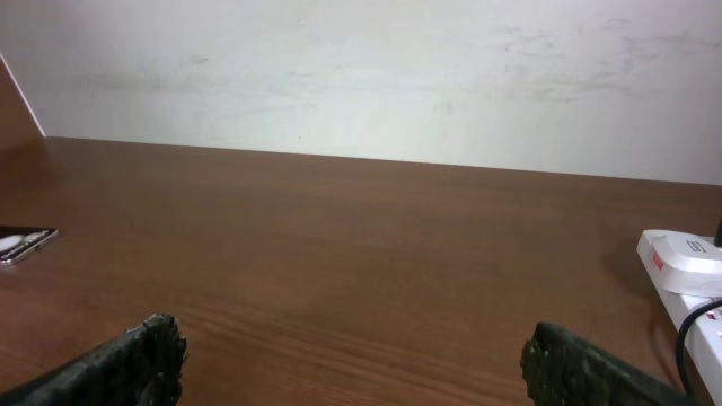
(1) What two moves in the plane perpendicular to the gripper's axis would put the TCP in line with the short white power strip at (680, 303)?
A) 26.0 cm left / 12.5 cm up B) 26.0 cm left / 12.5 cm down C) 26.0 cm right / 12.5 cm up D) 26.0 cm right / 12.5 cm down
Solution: D
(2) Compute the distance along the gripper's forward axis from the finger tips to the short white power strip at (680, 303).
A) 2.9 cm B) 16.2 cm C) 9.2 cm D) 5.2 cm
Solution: B
